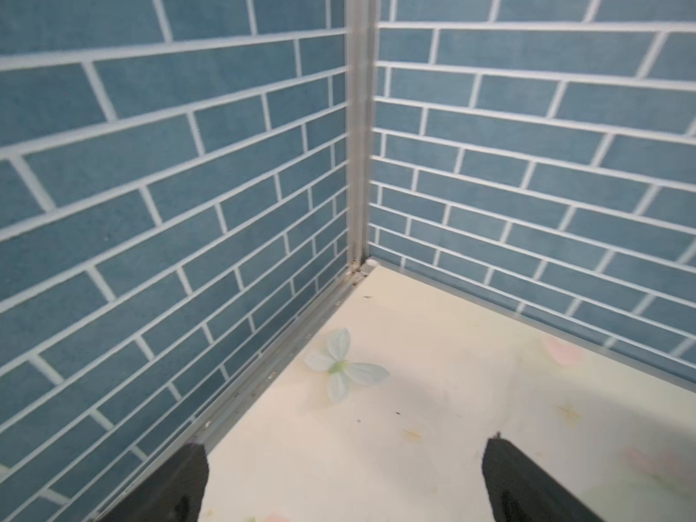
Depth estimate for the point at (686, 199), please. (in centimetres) It's about 31.8 cm away.
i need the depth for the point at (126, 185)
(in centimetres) It's roughly 23.9 cm from the lens.
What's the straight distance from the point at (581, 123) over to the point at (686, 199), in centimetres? 12.9 cm
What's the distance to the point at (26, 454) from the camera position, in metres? It's roughly 0.234 m from the lens.
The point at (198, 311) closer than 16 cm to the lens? nope
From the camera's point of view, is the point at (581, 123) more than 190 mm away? yep
